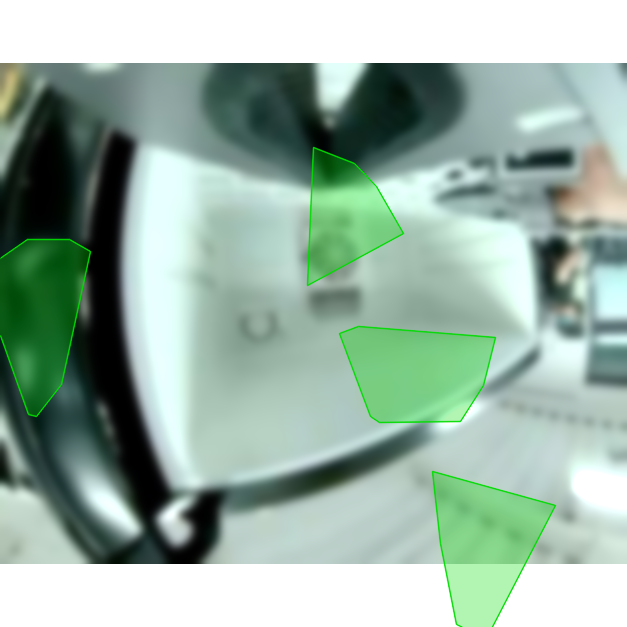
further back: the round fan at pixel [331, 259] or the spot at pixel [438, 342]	the round fan at pixel [331, 259]
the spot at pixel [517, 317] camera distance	9.1 inches
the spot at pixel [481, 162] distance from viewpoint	5.5 inches
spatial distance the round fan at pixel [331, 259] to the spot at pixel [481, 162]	10.2 inches
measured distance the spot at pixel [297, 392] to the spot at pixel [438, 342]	8.0 inches
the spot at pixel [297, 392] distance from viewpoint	7.8 inches
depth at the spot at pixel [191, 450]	4.3 inches
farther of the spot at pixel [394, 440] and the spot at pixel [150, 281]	the spot at pixel [394, 440]
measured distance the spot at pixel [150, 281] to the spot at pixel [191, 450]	3.9 inches
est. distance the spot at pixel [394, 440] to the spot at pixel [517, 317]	10.4 inches
